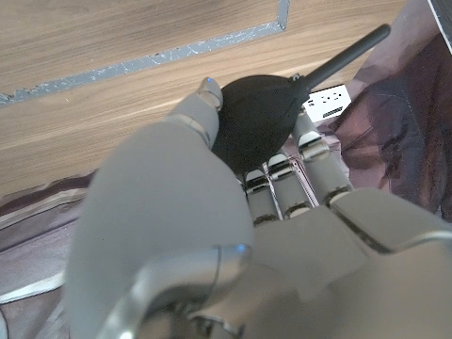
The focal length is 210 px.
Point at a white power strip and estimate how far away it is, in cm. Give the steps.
Location: (328, 103)
Endpoints: (323, 89), (331, 116)
Apparent size = √((331 − 323)² + (116 − 89)²) = 28 px
Physical size ≈ 6.9 cm
Depth = focal length × physical size / apparent size = 210 × 6.9 / 28 = 51.8 cm
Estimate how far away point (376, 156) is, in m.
0.57
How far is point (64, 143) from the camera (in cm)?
40.1
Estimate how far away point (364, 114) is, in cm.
58.1
